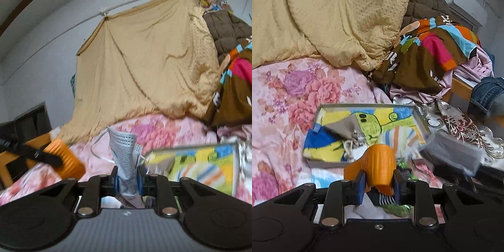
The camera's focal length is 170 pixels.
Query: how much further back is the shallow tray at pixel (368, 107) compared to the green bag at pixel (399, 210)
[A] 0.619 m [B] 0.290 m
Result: B
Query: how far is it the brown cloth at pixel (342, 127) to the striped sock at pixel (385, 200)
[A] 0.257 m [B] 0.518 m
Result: A
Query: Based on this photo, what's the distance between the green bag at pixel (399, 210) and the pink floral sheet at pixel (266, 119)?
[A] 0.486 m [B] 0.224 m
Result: A
